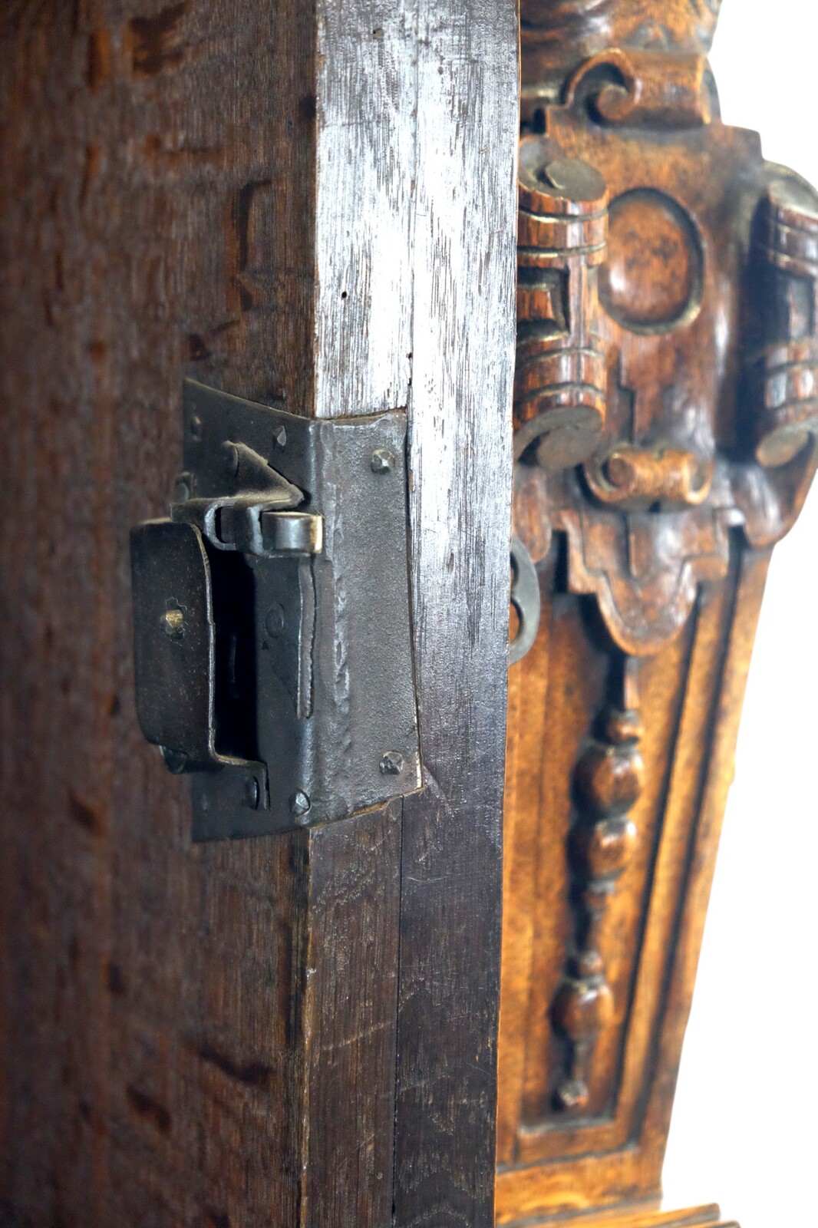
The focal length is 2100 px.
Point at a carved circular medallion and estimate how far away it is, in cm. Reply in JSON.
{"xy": [651, 263], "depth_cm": 63.9}
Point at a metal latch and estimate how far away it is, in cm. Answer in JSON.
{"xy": [279, 617], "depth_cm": 52.6}
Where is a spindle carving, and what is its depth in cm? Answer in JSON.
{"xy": [597, 878], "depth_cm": 66.6}
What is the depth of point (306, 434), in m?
0.52
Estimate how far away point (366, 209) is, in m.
0.52
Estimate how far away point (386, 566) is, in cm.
52.8
